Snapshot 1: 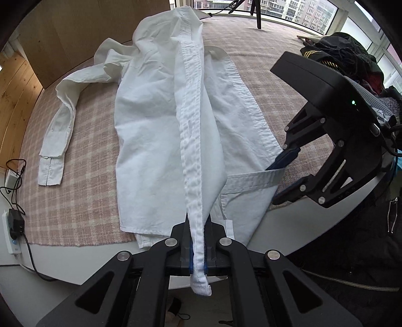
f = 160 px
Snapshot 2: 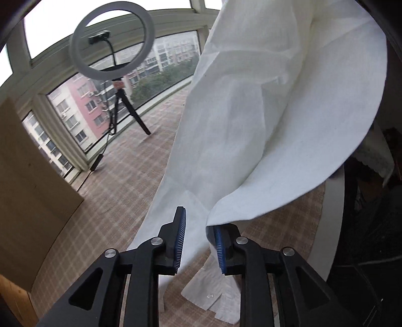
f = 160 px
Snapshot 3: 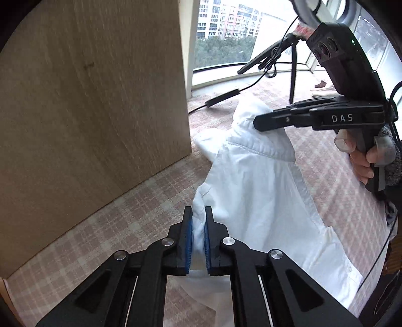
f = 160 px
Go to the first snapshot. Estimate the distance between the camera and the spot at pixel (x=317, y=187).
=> The depth is 11.3 cm.
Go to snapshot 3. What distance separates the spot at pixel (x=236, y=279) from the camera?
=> That's 5.1 cm.
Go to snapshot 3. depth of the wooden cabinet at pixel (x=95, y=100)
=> Maybe 12.0 cm.
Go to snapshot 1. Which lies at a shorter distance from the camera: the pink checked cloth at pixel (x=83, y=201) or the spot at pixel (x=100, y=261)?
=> It looks like the spot at pixel (x=100, y=261) is nearer.
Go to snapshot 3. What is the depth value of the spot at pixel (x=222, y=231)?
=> 9.0 cm or so.
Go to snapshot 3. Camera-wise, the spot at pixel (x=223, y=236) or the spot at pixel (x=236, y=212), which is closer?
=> The spot at pixel (x=223, y=236) is closest.
